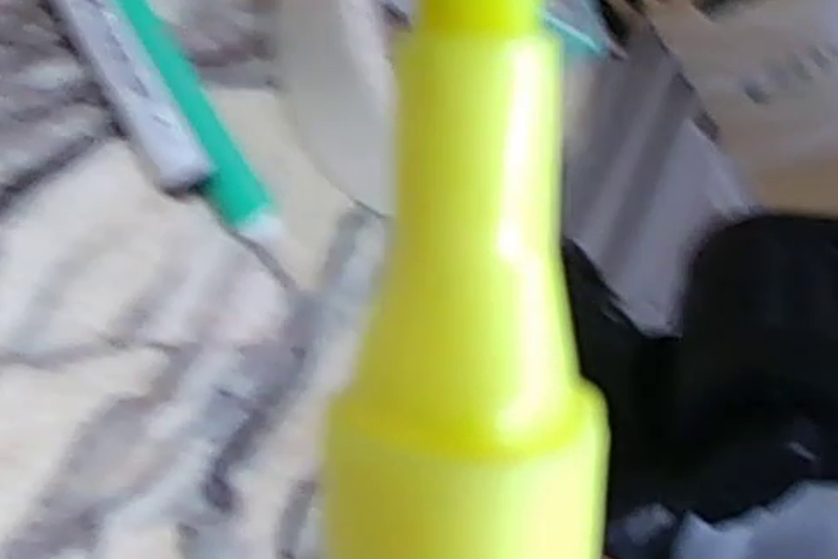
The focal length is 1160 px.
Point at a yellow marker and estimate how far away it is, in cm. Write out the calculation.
Location: (465, 444)
Edges: (324, 503), (600, 519)
Size in pixels = √((600 − 324)² + (519 − 503)²) = 276 px
True size ≈ 1.3 cm
Depth = focal length × true size / size in pixels = 1160 × 1.3 / 276 = 5.5 cm
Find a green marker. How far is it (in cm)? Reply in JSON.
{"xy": [236, 193], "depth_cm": 34.3}
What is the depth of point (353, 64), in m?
0.377
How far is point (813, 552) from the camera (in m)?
0.601
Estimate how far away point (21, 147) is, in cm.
30.1
